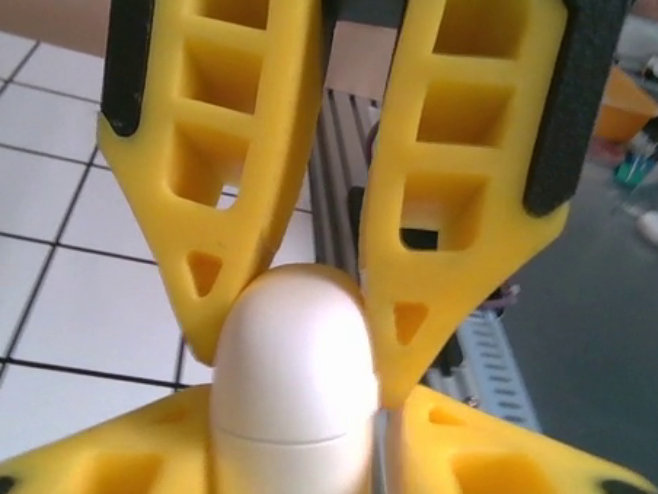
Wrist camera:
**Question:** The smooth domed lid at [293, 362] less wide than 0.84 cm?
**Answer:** Nope.

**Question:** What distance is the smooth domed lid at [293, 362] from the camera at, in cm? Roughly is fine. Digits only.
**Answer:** 7

